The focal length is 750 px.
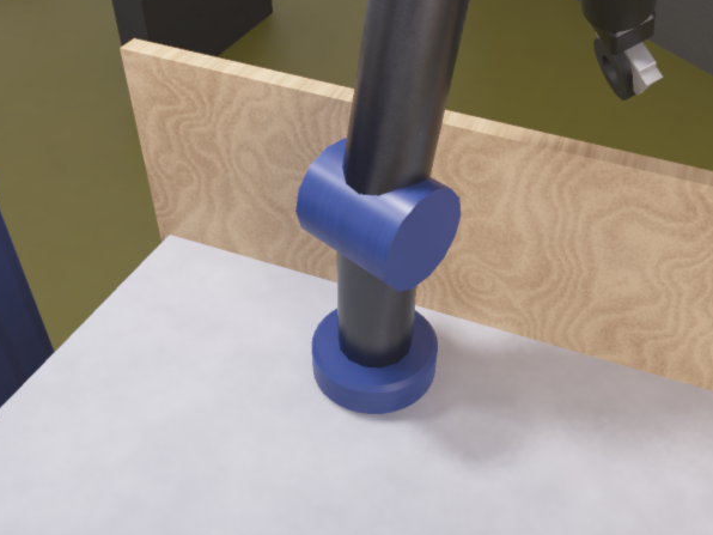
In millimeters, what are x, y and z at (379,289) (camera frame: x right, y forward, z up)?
(17, 547, -16)

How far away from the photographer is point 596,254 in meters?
0.59

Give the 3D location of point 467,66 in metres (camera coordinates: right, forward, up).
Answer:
(0.408, 2.753, 0.743)

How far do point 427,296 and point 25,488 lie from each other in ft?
1.16

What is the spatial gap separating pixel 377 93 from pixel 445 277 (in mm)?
245

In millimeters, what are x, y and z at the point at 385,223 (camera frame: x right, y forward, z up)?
(19, 488, 29)

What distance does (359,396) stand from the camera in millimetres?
596

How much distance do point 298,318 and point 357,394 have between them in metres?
0.12

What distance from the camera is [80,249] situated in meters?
1.97

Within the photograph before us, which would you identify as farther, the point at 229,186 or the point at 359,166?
the point at 229,186

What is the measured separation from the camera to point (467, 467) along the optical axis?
22.67 inches

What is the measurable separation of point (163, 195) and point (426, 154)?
0.35 meters

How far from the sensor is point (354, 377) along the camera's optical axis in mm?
597

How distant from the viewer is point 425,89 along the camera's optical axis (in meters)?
0.46

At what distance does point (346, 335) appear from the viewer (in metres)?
0.60

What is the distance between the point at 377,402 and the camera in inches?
23.60

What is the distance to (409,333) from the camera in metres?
0.60

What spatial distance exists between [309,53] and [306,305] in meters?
2.26

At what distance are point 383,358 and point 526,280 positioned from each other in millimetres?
142
